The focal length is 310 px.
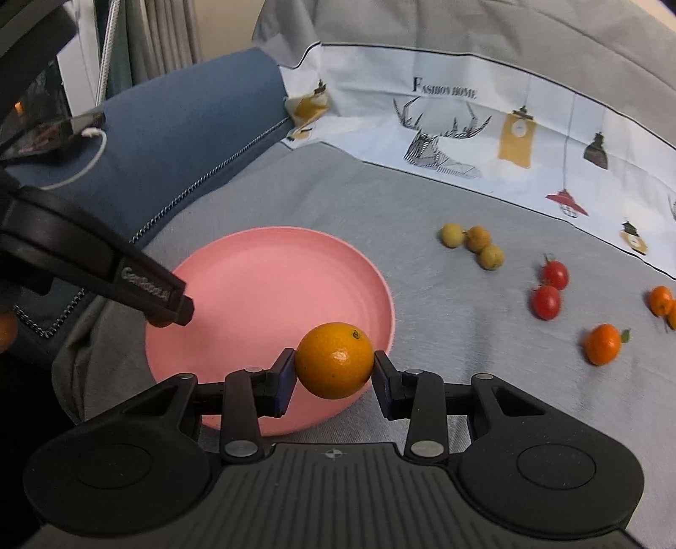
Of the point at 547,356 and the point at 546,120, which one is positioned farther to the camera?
the point at 546,120

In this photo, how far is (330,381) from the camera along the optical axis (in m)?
0.122

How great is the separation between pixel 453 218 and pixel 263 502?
377 mm

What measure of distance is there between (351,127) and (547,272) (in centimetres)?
40.9

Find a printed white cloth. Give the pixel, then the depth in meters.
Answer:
(464,126), 0.473 meters

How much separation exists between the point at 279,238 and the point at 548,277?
28.4cm

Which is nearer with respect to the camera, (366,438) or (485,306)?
(366,438)

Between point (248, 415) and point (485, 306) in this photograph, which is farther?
point (485, 306)

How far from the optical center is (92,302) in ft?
0.784

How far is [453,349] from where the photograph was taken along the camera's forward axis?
24.4 cm

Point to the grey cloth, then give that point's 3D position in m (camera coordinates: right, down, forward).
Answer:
(444, 338), at (0.092, 0.046, 0.253)

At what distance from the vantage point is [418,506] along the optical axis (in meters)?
0.041

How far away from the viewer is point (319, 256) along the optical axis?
0.969ft

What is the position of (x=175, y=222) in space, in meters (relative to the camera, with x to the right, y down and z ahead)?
(-0.177, -0.068, 0.316)

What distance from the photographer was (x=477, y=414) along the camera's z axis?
0.076 m

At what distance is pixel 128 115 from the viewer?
266mm

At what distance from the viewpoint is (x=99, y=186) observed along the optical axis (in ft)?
0.740

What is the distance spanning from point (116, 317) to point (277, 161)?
0.964 ft

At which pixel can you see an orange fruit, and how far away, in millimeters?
[334, 365], 122 millimeters

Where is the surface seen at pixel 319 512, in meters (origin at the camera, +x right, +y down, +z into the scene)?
(-0.002, 0.037, 0.041)
